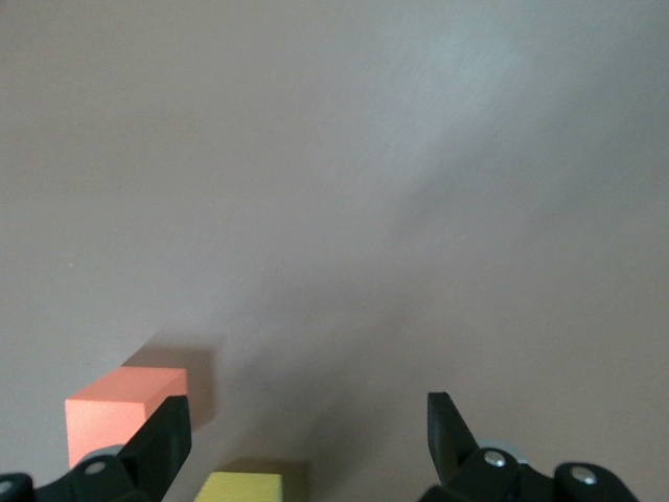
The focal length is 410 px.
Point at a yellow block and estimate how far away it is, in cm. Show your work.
Pixel: (224, 486)
Edge pixels: (202, 487), (281, 487)
Span in the image = 281 - 202 = 79 px
Actual span ≈ 6.5 cm
Distance = focal length · actual span / span in the image = 410 · 6.5 / 79 = 33.7 cm
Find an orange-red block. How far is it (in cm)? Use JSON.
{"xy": [106, 413], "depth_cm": 27.9}
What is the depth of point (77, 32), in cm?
31.7
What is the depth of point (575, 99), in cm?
29.1
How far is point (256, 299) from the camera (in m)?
0.328
